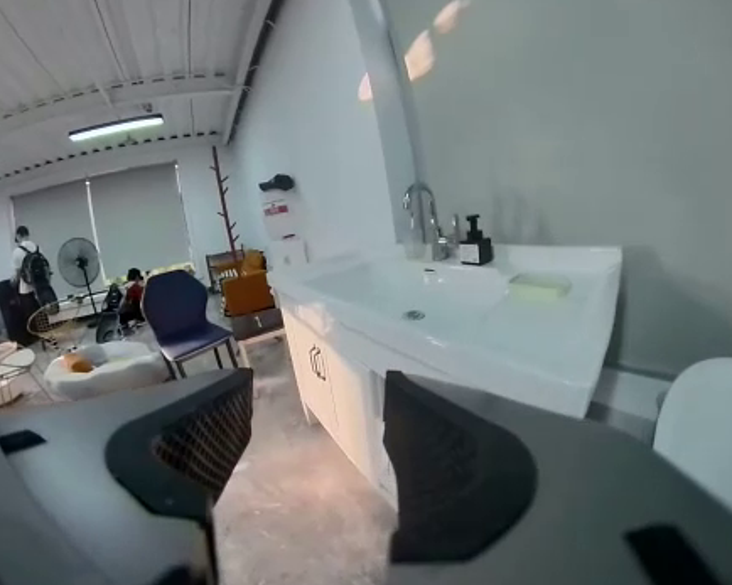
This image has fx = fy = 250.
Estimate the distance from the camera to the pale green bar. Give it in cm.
50.0 cm or so.
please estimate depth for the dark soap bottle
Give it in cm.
It's about 69.8 cm away.
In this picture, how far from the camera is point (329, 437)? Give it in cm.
I'd estimate 114.9 cm.
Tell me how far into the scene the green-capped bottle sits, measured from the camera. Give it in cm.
The camera can't see the green-capped bottle from here.
